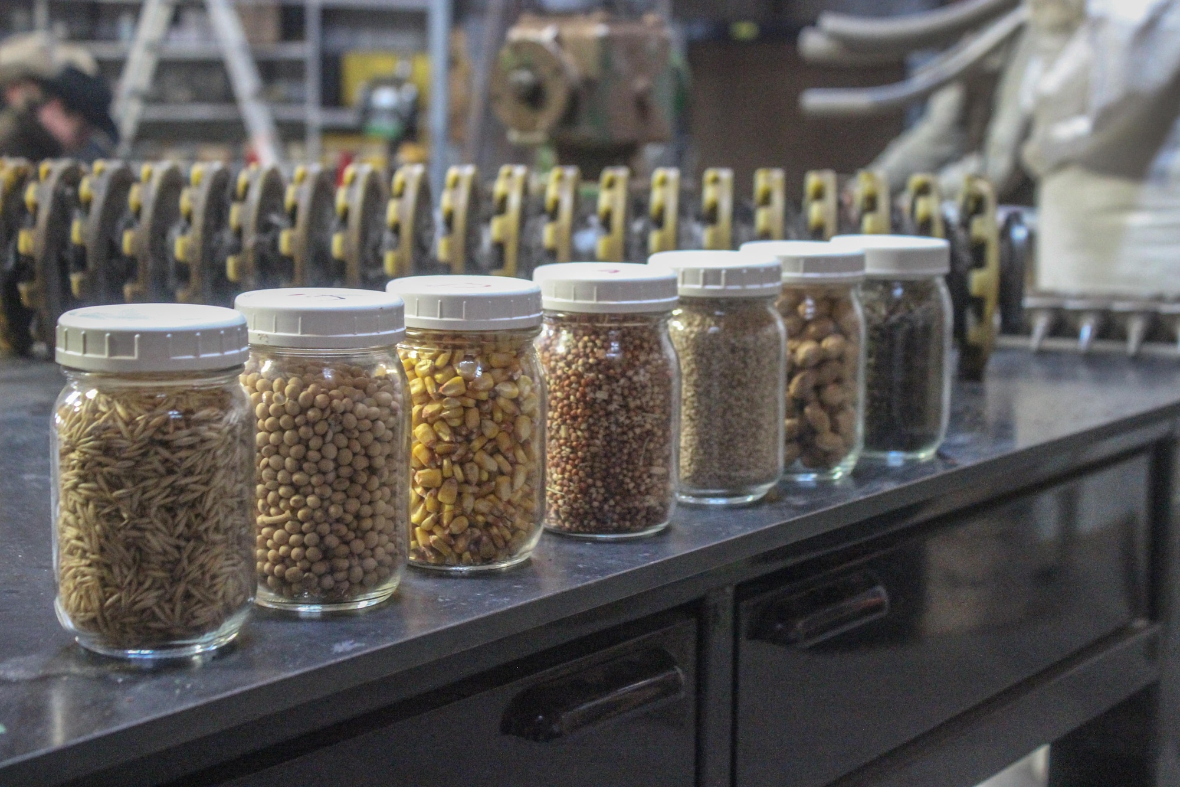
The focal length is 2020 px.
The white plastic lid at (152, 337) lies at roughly 30.5 in from the camera.
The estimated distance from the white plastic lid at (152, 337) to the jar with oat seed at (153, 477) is 2.1 in.
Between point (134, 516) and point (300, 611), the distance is 4.2 in.
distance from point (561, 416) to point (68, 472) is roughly 10.0 in
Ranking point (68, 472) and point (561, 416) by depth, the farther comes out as point (561, 416).
